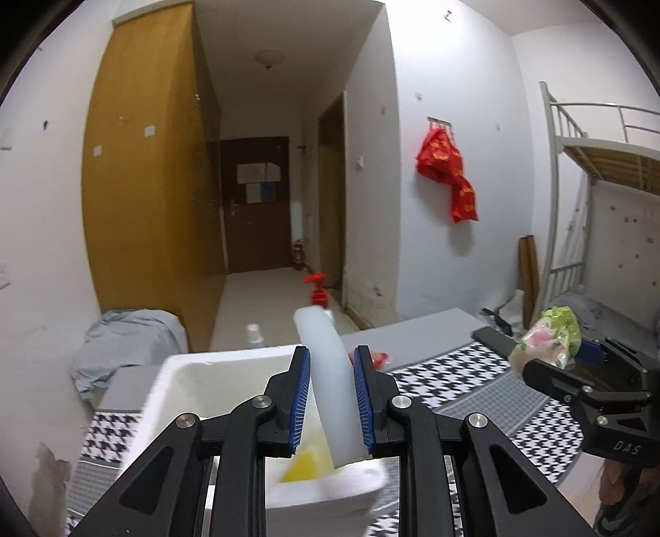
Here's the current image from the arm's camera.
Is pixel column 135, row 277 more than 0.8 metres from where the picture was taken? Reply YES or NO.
YES
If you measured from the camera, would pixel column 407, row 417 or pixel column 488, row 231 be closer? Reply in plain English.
Should be pixel column 407, row 417.
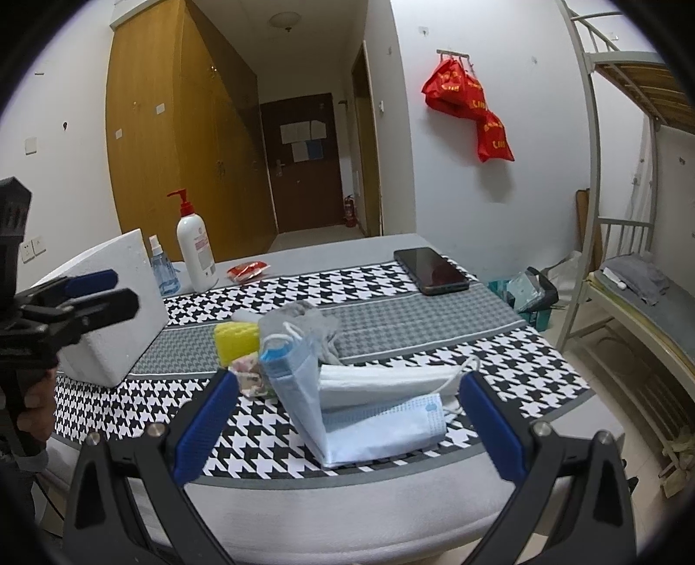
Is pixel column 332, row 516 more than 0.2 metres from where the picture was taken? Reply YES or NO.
NO
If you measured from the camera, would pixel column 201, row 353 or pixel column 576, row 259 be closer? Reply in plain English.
Should be pixel column 201, row 353.
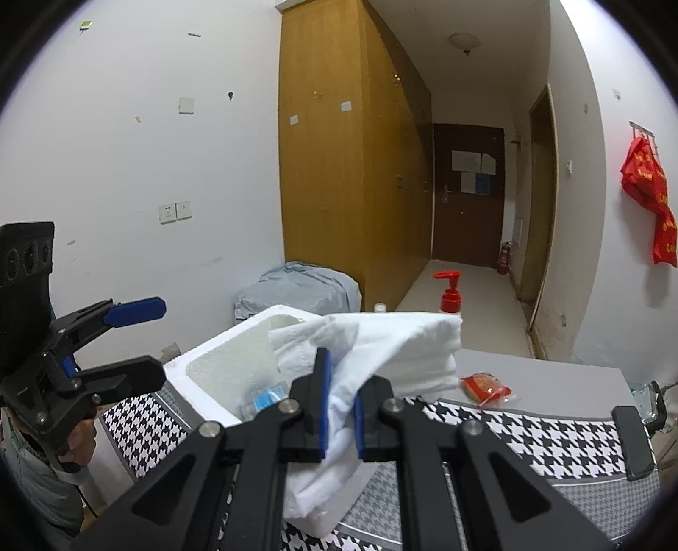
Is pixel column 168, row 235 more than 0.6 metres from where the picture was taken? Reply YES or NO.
YES
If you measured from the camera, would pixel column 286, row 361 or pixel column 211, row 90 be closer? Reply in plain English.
Should be pixel column 286, row 361.
